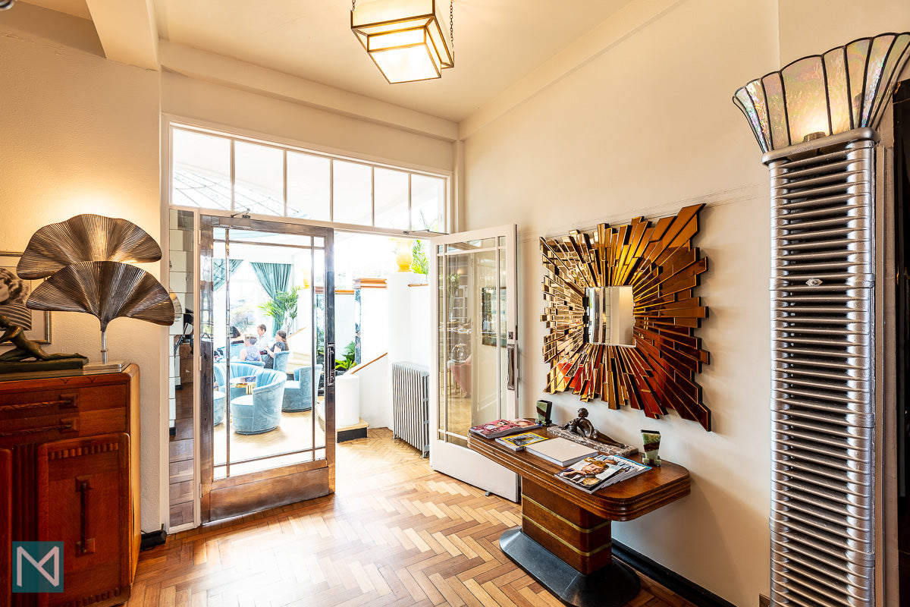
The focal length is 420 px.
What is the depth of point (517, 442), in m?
2.672
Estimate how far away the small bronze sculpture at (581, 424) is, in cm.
269.1
